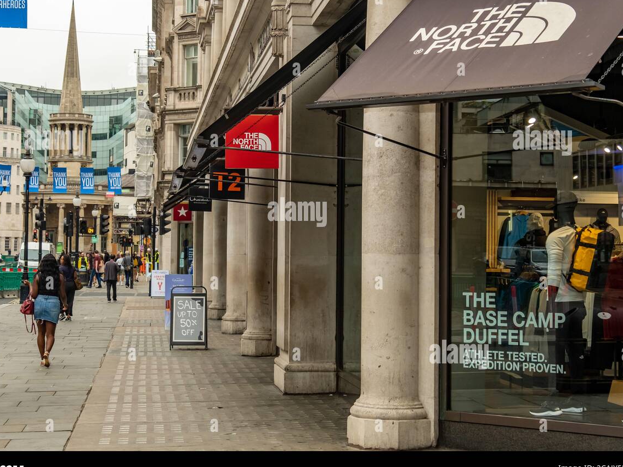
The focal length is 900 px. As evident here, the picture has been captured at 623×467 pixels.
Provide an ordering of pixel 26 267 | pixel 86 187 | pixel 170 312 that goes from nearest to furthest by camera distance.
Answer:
1. pixel 170 312
2. pixel 26 267
3. pixel 86 187

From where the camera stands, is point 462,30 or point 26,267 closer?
point 462,30

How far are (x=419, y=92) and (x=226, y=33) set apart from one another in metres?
16.3

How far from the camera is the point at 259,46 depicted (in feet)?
54.7

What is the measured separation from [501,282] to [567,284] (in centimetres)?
61

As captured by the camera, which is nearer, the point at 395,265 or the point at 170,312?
the point at 395,265

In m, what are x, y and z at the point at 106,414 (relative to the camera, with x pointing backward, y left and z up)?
(-10.46, 2.39, -2.10)

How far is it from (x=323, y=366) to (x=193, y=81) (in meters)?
37.5

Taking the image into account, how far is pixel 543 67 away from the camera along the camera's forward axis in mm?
6250

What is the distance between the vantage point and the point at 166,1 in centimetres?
6009

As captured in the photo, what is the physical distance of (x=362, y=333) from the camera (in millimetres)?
8997

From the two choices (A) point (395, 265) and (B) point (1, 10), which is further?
(B) point (1, 10)

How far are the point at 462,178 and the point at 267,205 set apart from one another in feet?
28.7

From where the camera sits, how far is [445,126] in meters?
8.80

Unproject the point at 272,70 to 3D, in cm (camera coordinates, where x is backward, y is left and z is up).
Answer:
(-1517, 65, 273)

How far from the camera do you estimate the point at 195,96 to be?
48.1 m

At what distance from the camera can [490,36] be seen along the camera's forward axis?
6.93 meters

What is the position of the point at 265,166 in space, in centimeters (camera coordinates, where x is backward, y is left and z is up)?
(-1432, 73, 106)

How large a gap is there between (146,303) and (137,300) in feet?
10.0

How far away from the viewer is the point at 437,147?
8.74 meters

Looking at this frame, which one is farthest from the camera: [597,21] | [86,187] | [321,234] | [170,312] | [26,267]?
[86,187]

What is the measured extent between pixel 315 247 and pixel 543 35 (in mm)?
6643

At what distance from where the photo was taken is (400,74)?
715 cm
